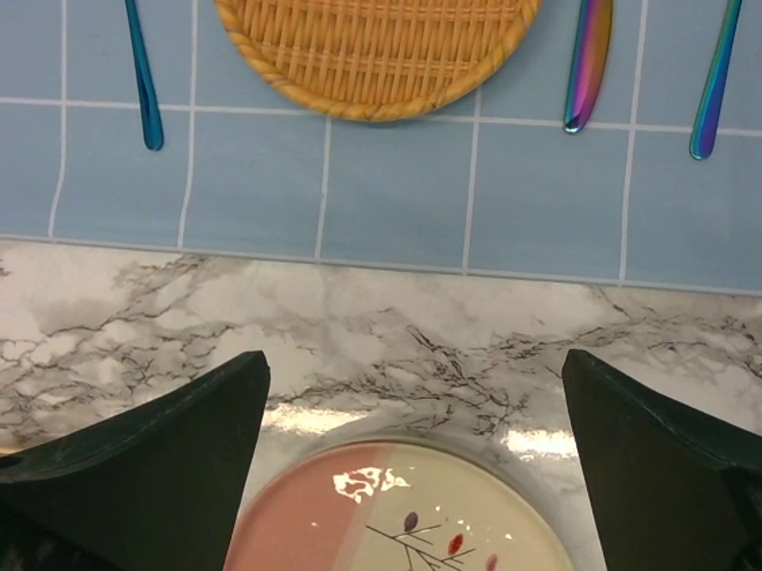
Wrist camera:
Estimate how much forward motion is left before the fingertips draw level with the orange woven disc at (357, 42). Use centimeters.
Around 19.9 cm to go.
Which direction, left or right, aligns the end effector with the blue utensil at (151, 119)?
From what I can see, left.
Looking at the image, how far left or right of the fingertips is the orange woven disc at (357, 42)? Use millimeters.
Maybe 33 mm to the left.
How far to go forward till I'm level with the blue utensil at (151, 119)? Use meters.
0.195 m along the approach axis.
